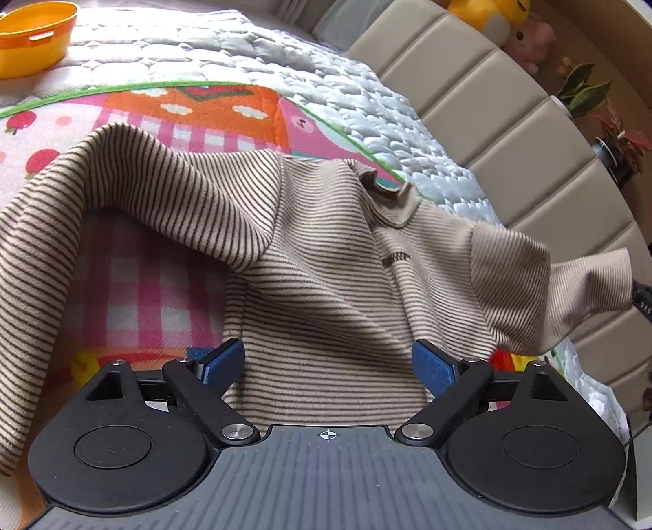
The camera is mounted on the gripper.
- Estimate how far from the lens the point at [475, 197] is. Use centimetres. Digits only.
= 61
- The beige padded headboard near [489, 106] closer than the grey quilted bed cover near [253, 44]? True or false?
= False
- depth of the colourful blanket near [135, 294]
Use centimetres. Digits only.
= 14
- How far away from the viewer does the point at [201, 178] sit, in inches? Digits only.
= 6
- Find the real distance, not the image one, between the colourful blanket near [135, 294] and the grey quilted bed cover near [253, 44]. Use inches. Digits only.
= 19
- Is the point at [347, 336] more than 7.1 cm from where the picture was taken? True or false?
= True
